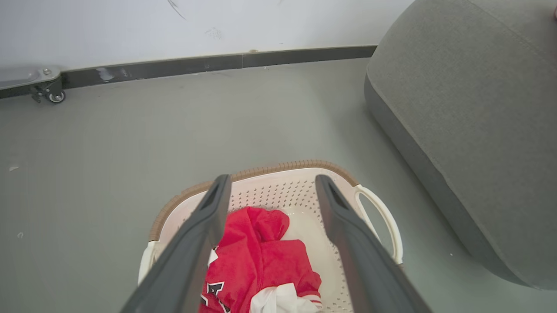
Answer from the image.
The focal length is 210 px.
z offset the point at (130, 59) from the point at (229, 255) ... 21.4 centimetres
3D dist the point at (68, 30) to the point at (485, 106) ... 79.6 centimetres
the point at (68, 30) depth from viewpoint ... 41.7 centimetres
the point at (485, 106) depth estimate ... 31.4 centimetres
